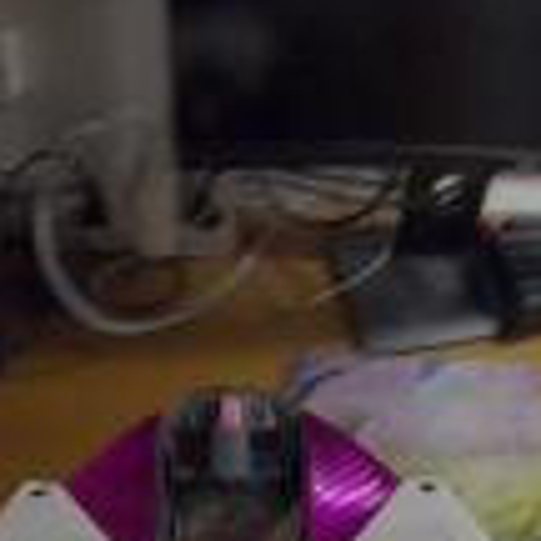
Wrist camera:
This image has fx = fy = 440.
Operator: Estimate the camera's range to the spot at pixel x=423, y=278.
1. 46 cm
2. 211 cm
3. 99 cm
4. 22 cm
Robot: 1
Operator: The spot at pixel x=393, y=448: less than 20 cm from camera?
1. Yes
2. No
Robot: 2
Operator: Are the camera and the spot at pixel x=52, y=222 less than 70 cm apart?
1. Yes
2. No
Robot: 1
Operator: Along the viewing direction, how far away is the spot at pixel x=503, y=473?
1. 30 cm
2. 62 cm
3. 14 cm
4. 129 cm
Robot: 1
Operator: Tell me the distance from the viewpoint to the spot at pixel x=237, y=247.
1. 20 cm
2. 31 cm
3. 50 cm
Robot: 3
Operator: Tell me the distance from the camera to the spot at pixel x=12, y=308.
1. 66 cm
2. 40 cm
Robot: 2
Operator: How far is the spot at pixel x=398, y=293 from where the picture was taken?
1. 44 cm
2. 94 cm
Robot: 1
